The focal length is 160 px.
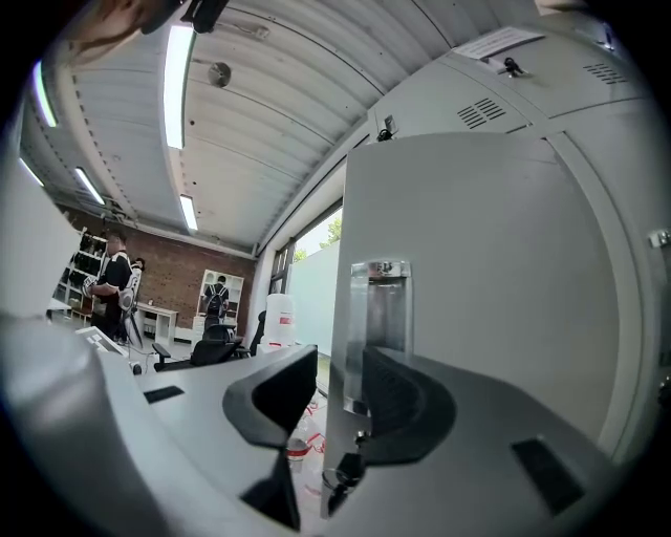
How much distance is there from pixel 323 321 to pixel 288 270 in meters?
1.496

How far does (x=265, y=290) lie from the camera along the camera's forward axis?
3414 millimetres

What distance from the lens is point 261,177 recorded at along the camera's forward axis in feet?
6.270

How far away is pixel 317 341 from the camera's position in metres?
1.695

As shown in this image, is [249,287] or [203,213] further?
[249,287]

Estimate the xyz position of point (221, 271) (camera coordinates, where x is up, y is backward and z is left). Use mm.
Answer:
(-19, -3614, 3088)

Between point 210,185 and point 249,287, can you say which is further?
point 249,287

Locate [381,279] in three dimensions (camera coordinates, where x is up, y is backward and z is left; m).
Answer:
(-0.007, -0.115, -0.031)

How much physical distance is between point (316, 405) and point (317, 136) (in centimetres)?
248.0

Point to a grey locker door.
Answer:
[493, 294]

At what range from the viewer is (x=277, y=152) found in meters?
1.547

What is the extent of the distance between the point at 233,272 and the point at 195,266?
1010 mm

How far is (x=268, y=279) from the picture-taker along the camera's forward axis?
3.503 meters

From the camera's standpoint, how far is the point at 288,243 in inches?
123.55

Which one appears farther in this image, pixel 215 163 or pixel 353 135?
pixel 215 163

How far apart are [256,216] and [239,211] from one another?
337mm

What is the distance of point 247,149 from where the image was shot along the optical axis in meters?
1.450

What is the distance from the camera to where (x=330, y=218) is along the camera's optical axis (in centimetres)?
212.3
